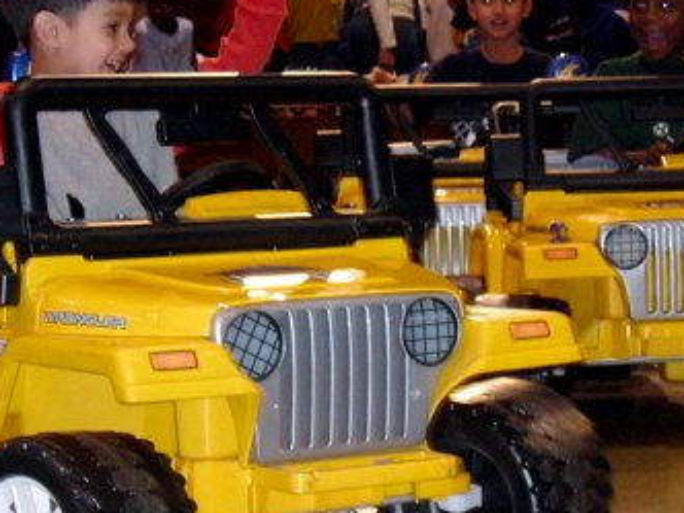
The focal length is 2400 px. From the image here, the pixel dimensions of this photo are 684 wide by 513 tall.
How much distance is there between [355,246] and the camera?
5438mm

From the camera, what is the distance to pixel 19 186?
506cm

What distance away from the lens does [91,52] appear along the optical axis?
579 cm

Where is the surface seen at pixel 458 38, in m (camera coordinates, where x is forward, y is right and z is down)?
(15.73, 0.76, -1.43)

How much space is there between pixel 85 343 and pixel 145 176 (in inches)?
25.3

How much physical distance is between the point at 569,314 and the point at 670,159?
99cm

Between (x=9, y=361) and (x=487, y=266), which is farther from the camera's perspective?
(x=487, y=266)

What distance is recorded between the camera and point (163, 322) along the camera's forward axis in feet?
15.7

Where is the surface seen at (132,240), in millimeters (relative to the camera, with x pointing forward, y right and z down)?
(5189, -451, -36)

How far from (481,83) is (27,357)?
14.6 feet

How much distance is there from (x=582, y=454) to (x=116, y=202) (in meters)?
1.30

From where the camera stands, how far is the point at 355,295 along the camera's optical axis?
4.95 meters

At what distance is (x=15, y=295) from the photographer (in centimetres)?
512

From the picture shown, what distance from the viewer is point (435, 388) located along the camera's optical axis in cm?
511

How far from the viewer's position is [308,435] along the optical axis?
493 centimetres

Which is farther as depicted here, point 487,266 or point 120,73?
point 487,266

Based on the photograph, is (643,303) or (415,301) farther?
(643,303)

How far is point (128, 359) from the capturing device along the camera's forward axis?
4602 millimetres

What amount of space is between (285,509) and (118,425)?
48 centimetres

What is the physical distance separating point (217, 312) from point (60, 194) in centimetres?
99

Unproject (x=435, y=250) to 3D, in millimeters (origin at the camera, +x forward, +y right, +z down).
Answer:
(9125, 356, -23)
